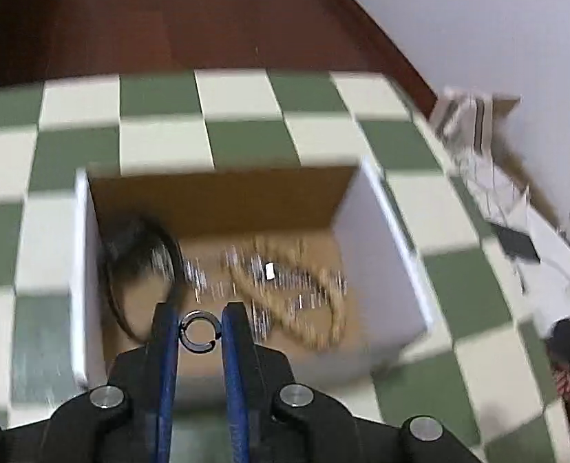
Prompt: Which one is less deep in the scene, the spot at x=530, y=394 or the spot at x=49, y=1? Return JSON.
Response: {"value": "spot at x=530, y=394"}

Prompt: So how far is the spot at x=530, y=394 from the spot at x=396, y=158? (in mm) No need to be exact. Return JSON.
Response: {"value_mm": 240}

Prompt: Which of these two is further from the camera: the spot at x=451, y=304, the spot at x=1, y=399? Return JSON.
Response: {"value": "spot at x=451, y=304"}

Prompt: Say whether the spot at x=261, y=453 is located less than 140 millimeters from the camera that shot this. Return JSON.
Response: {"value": true}

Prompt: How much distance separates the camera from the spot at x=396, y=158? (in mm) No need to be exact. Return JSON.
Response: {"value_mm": 382}

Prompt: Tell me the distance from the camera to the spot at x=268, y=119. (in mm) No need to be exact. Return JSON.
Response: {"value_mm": 371}

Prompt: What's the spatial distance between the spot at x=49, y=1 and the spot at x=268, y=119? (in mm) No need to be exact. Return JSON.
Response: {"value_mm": 1362}

